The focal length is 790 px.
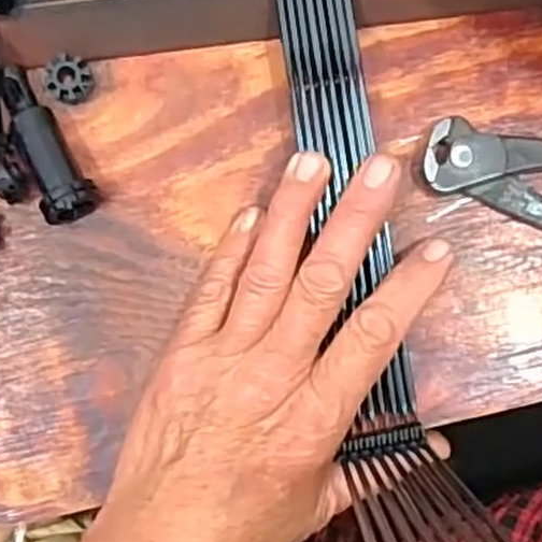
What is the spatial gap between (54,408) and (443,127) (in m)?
0.198

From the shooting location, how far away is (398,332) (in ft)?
0.988

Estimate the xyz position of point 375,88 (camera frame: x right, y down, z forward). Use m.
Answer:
(0.043, -0.076, 0.330)

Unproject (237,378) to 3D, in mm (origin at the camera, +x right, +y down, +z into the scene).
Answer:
(-13, 40, 294)

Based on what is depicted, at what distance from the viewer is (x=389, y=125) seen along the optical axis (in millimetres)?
329

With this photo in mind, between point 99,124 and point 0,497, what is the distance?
162mm

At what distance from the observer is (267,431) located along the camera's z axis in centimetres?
29.1

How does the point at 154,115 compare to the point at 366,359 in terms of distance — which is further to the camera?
the point at 154,115

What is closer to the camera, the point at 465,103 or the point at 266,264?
the point at 266,264

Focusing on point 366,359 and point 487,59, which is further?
point 487,59

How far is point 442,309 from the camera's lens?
324mm

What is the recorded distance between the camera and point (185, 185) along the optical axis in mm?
329

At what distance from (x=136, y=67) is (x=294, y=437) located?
0.166 metres

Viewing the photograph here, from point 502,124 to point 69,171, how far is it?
0.587 ft

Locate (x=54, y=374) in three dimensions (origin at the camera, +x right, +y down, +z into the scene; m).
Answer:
(-0.092, 0.044, 0.331)

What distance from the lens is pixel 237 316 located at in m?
0.301

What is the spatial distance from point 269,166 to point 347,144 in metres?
0.034

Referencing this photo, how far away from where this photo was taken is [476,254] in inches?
12.90

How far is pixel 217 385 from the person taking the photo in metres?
0.298

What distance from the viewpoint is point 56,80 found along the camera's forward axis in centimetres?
32.2

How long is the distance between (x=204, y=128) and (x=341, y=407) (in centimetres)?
12.8
